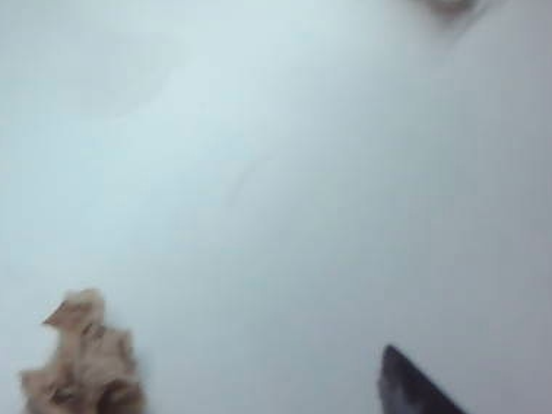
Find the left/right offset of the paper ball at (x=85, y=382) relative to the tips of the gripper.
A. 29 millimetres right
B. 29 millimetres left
B
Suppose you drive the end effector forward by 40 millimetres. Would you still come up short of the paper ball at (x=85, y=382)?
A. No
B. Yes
B
